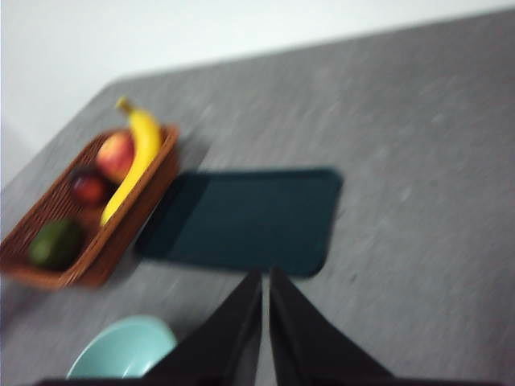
<question>What is the projected distance from the fingertips to the dark tray @ (x=241, y=218) along the approach direction? Roughly is fine. Say it as you would aloud.</question>
<answer>Thirty-two centimetres.</answer>
<question>Based on this wrist cam shot, is the dark tray @ (x=241, y=218) left of where the TCP is now? Reply YES or NO.</question>
<answer>YES.</answer>
